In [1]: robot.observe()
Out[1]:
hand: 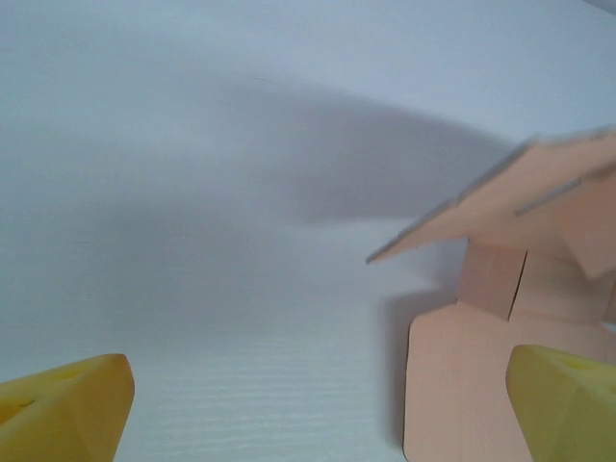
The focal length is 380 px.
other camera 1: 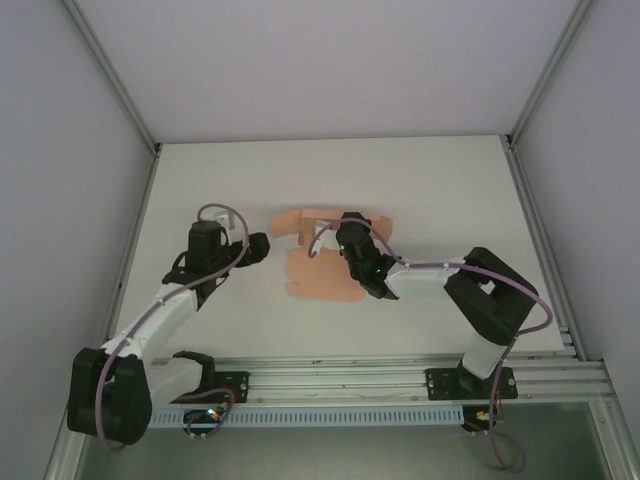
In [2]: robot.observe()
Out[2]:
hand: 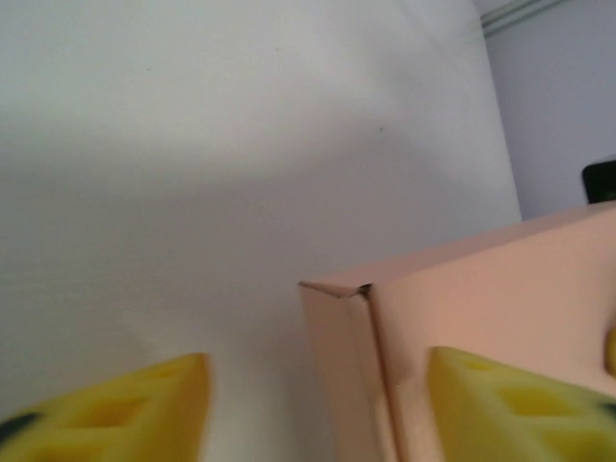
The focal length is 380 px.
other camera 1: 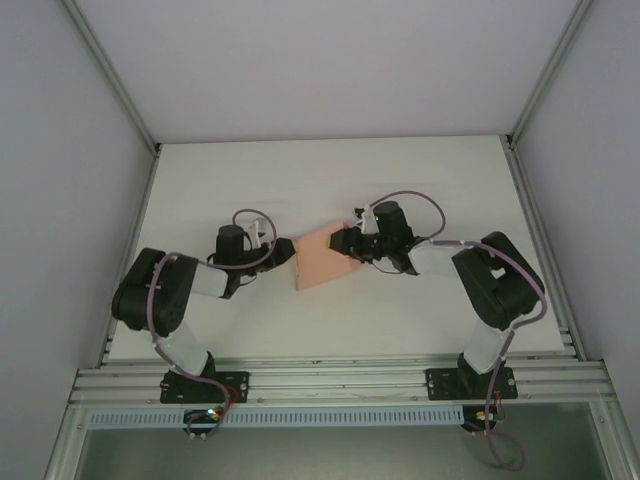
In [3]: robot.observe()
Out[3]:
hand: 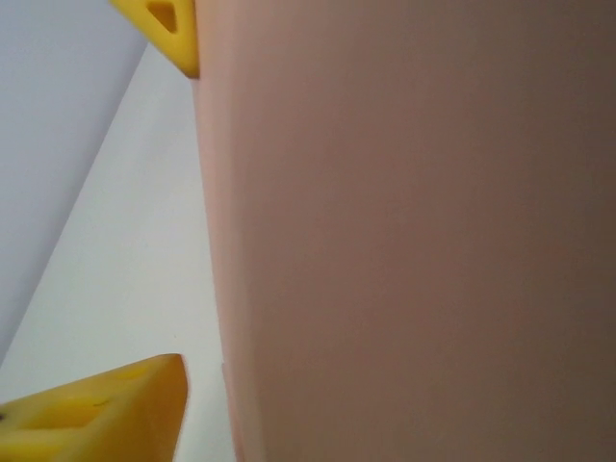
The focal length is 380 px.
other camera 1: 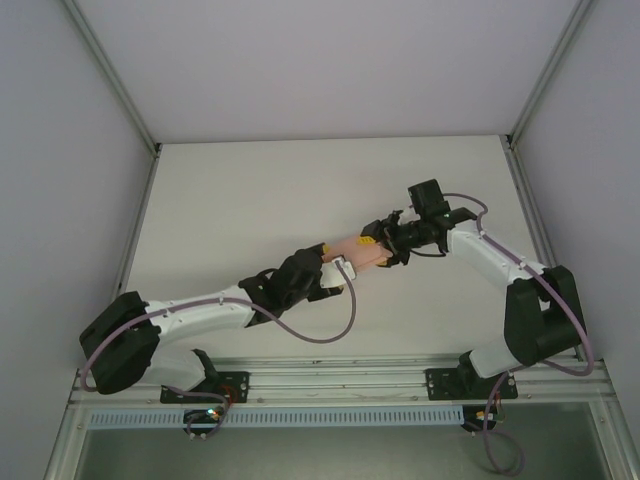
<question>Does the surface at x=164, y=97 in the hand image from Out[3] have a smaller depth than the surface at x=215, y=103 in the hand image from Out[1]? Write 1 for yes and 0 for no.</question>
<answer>0</answer>
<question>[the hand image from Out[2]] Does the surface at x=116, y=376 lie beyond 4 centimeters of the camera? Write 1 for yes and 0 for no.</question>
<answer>1</answer>
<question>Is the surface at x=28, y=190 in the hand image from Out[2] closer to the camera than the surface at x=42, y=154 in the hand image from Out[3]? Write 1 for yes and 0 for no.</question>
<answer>1</answer>
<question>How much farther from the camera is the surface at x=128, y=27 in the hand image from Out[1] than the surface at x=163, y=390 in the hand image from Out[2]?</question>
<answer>16.6 centimeters</answer>
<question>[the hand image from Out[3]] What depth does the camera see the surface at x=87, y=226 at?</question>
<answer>46.4 centimeters</answer>
